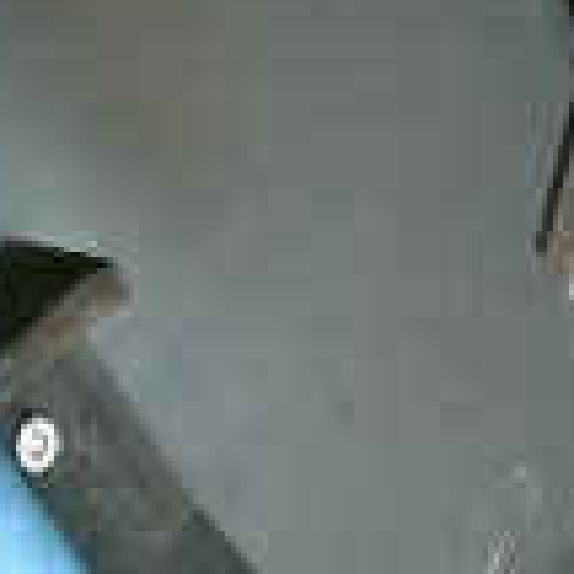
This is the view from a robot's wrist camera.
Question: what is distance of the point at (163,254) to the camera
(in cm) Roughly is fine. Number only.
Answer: 24

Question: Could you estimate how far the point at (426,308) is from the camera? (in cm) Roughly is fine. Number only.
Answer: 29

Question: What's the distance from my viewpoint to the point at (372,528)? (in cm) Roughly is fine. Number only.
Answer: 28

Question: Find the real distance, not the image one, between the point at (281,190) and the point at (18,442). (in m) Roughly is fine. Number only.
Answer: 0.09

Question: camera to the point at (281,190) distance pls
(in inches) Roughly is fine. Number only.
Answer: 10

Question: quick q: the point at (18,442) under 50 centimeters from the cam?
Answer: Yes

